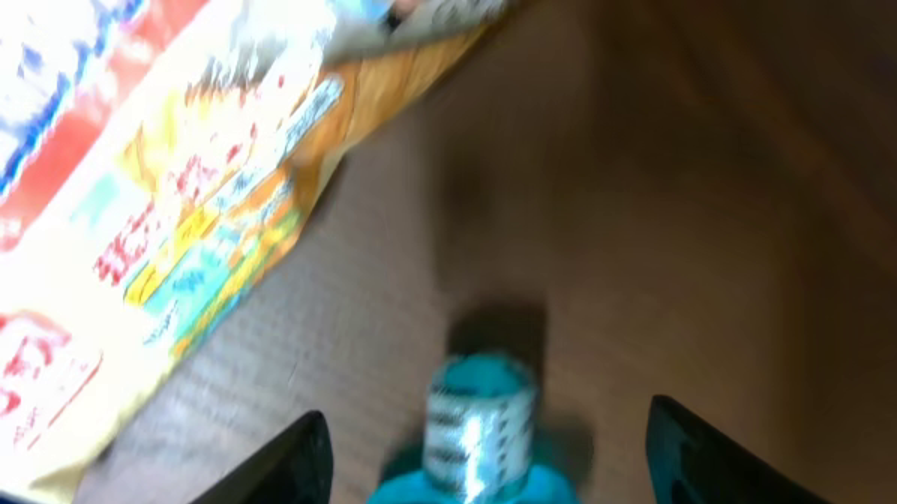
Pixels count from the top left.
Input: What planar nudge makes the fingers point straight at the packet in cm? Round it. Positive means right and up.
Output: -6, +6
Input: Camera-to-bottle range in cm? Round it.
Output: 14
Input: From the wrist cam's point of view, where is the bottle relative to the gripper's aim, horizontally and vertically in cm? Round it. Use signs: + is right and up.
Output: +0, -4
